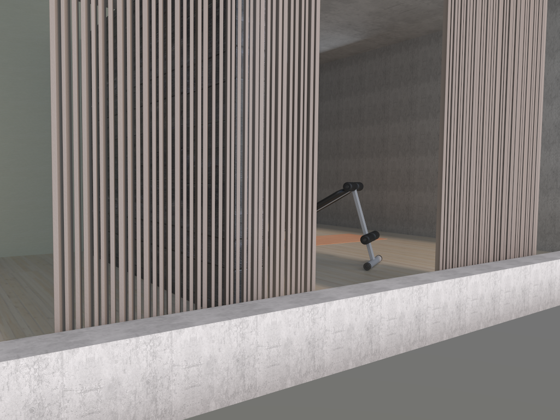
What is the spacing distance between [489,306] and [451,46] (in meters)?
1.47

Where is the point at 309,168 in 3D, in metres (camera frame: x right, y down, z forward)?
(0.13, -0.18, 2.16)

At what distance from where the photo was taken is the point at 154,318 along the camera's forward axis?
1.72 metres

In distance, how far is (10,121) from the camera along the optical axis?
455 cm

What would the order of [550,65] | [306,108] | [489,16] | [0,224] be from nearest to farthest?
[306,108] → [489,16] → [0,224] → [550,65]

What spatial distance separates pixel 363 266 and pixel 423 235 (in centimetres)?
294

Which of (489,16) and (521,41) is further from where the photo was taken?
(521,41)

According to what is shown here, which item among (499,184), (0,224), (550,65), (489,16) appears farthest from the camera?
(550,65)

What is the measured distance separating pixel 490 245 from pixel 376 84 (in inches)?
190

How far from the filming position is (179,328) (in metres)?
1.61

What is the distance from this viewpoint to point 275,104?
6.80 ft

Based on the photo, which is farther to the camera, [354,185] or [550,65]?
[550,65]

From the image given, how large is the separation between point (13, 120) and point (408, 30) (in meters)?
4.88

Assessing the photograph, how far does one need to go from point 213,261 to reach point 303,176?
561 mm

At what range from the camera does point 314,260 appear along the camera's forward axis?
7.22 feet

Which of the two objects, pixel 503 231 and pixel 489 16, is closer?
pixel 489 16

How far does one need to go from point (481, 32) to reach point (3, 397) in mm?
2944

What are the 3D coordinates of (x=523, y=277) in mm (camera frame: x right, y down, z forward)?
(1465, 406, 2916)

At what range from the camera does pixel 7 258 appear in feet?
14.8

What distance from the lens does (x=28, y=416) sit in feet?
4.41

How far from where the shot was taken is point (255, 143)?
78.1 inches

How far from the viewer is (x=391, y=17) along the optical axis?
595cm

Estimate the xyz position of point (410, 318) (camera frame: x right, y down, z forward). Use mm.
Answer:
(623, 514, 2306)
